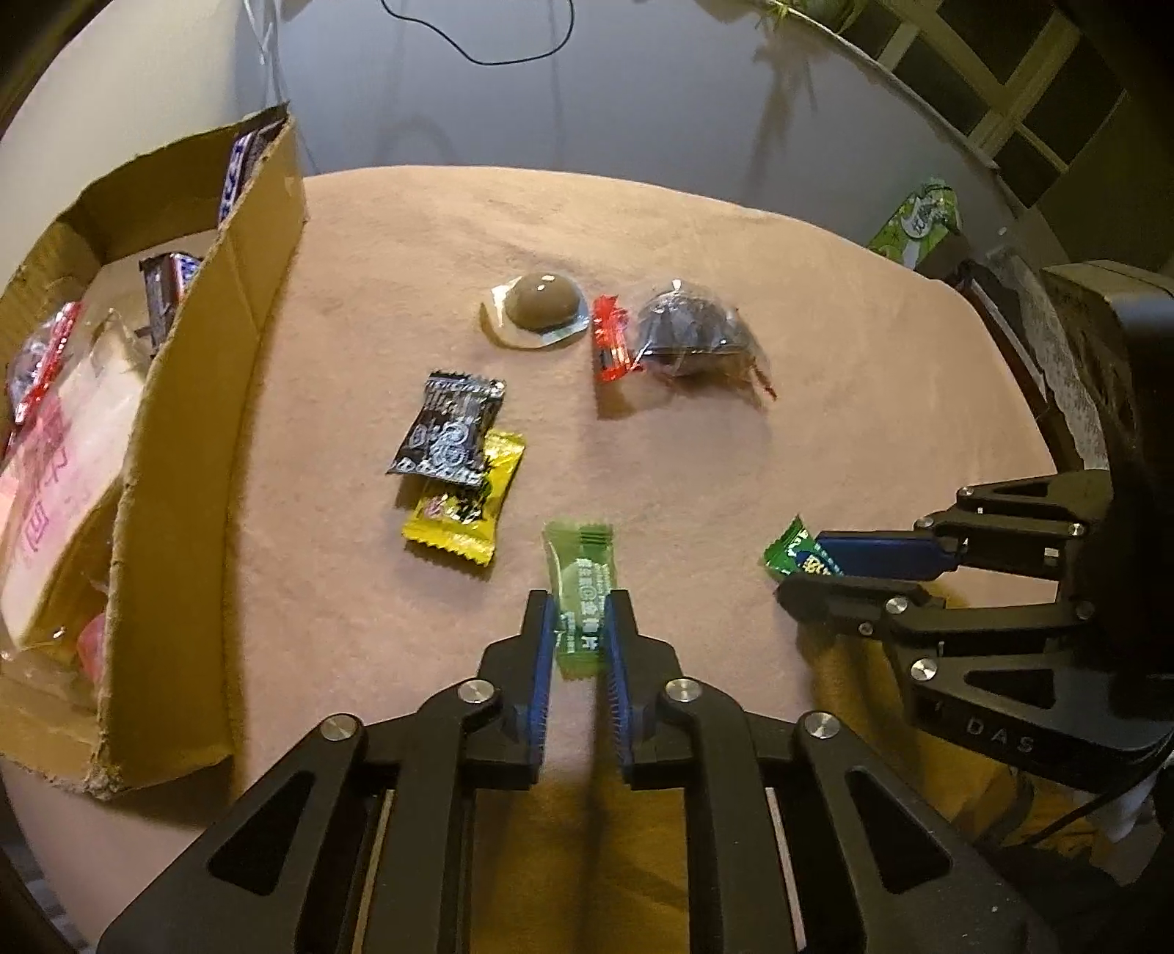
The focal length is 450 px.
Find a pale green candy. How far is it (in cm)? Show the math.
Pixel: (579, 579)
Edge pixels: (577, 524), (591, 676)
Apparent size = sqrt((591 - 577)^2 + (676 - 524)^2) = 153 px
Physical size ≈ 4.7 cm
Distance from the camera = focal length * physical size / apparent size = 450 * 4.7 / 153 = 13.8 cm
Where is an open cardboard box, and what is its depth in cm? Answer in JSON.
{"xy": [213, 410], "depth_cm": 10.0}
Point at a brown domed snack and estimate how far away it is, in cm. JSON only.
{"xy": [539, 301], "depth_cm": 16.3}
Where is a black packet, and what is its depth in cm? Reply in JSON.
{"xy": [447, 430], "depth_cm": 13.4}
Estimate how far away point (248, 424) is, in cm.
12.8
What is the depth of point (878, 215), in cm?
65.3
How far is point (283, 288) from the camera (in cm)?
15.2
